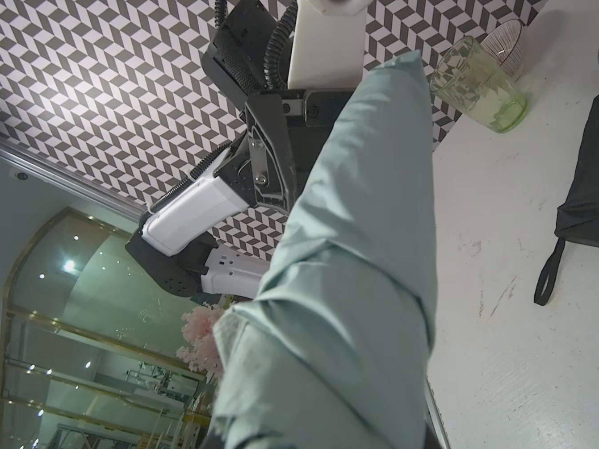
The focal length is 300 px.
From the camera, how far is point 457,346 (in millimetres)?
387

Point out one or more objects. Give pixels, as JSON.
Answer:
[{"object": "mint umbrella", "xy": [319, 382]}]

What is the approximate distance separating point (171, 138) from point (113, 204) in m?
0.250

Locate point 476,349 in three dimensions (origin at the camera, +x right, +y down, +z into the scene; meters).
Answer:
(0.213, 0.141, 0.362)

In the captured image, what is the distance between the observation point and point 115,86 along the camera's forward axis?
613mm

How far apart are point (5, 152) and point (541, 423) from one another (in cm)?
103.8

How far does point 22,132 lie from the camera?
0.673 meters

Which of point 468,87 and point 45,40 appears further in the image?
point 45,40

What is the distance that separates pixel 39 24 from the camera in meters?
0.553

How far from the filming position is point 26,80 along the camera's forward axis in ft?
1.998

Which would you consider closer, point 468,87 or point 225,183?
point 225,183

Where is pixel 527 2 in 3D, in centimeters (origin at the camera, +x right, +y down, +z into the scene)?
(41.0, -37.6, 53.1)

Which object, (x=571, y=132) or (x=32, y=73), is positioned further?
(x=32, y=73)

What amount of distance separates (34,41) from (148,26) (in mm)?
225

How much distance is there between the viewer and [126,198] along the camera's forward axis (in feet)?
2.524

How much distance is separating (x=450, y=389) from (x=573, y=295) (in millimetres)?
168

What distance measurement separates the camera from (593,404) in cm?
25.1

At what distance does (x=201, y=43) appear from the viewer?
56.6 cm
